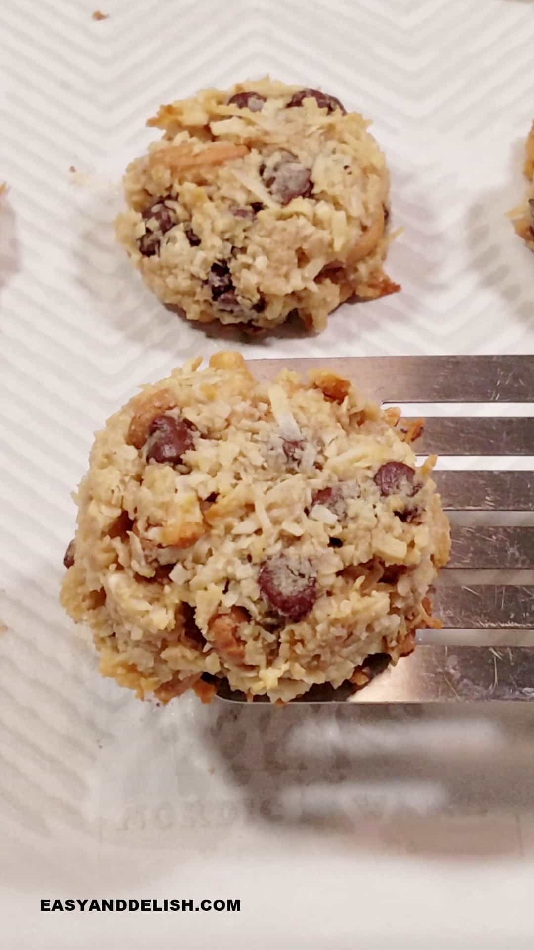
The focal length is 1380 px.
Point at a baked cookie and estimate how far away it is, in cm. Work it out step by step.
Position in the image: (253, 535)
Opposite edges: (67, 555), (444, 515)
Size in pixels = √((444 - 67)² + (555 - 515)²) = 379 px
Actual size ≈ 6.0 cm
Depth = focal length × actual size / size in pixels = 1380 × 6.0 / 379 = 21.8 cm
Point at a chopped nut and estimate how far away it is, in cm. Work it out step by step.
Position in the image: (198, 159)
Opposite edges: (149, 161), (247, 151)
Size in pixels = √((247 - 149)² + (161 - 151)²) = 99 px
Actual size ≈ 1.9 cm
Depth = focal length × actual size / size in pixels = 1380 × 1.9 / 99 = 26.5 cm
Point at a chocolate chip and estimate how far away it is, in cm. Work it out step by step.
Position in the image: (289, 585)
Opposite edges: (271, 558), (306, 613)
Size in pixels = √((306 - 271)² + (613 - 558)²) = 65 px
Actual size ≈ 1.0 cm
Depth = focal length × actual size / size in pixels = 1380 × 1.0 / 65 = 21.2 cm
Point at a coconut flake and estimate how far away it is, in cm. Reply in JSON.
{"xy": [283, 414], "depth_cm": 22.5}
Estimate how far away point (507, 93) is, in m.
0.30
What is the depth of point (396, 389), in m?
0.26
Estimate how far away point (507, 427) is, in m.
0.25
